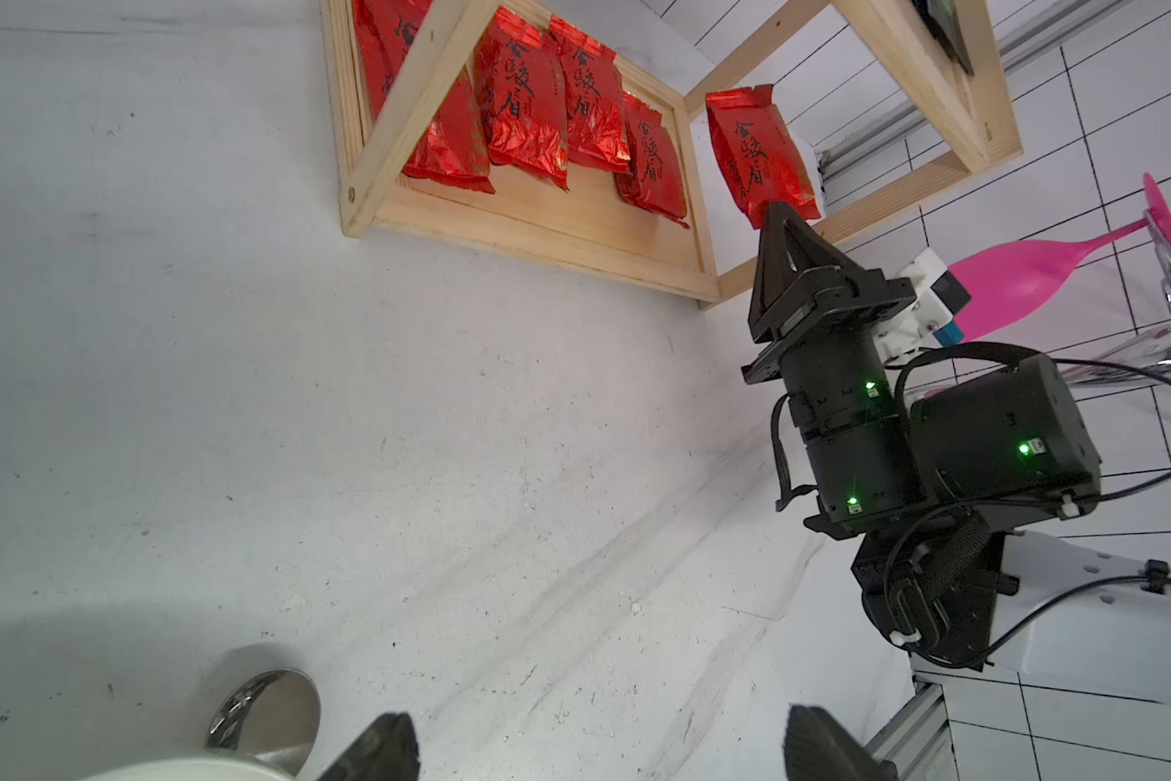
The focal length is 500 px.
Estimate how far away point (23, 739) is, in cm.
15.8
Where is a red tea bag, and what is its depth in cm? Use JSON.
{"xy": [515, 61], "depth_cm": 28.7}
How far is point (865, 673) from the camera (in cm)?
55.8
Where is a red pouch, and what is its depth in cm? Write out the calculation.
Position in the image: (758, 157)
Edge pixels: (721, 173), (794, 144)
Size in pixels = √((794 − 721)² + (173 − 144)²) = 79 px
Physical size ≈ 5.6 cm
Distance = focal length × physical size / size in pixels = 500 × 5.6 / 79 = 35.4 cm
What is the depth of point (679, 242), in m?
0.418
